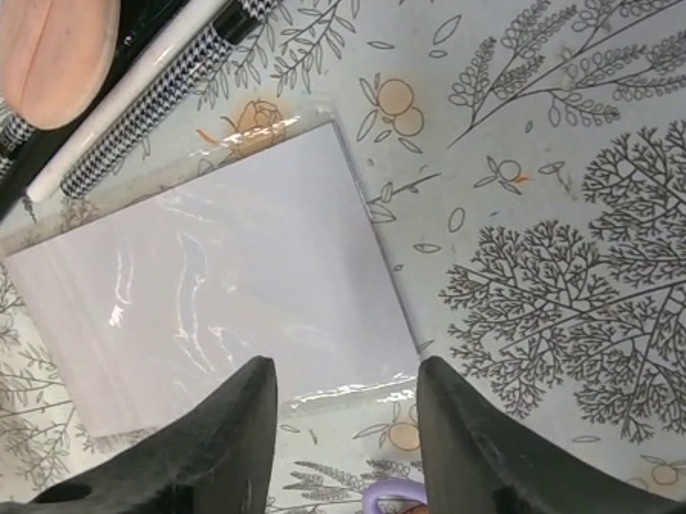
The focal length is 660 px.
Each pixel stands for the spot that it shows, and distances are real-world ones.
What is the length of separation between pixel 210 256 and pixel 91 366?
0.268 feet

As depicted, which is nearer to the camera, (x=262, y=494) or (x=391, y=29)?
(x=262, y=494)

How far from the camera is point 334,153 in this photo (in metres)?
0.193

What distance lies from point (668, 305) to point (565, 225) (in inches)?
1.31

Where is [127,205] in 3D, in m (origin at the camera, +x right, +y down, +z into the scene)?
(-0.075, -0.018, 0.231)

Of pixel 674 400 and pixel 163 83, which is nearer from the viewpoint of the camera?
pixel 674 400

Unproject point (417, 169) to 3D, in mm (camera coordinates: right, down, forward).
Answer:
(21, -24, 186)

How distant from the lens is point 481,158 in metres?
0.178

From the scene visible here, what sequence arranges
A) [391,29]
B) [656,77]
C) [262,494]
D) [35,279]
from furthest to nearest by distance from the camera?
1. [35,279]
2. [391,29]
3. [656,77]
4. [262,494]

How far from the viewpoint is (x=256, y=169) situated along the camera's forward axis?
0.205 meters

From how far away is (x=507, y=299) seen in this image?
0.187 metres

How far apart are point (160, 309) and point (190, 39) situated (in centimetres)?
9.5

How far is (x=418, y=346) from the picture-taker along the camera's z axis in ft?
0.663

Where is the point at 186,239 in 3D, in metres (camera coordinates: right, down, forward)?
(-0.053, -0.006, 0.224)

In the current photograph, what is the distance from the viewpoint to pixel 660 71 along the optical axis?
0.156 m

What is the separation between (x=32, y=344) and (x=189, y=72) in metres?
0.144

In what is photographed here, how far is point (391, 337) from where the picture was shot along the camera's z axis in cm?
20.4

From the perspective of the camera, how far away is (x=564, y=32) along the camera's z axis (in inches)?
6.36

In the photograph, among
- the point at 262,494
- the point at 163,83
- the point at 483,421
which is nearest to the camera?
the point at 483,421

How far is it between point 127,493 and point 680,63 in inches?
5.86

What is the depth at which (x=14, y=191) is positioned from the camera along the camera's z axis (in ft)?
0.787

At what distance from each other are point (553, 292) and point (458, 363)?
0.036m
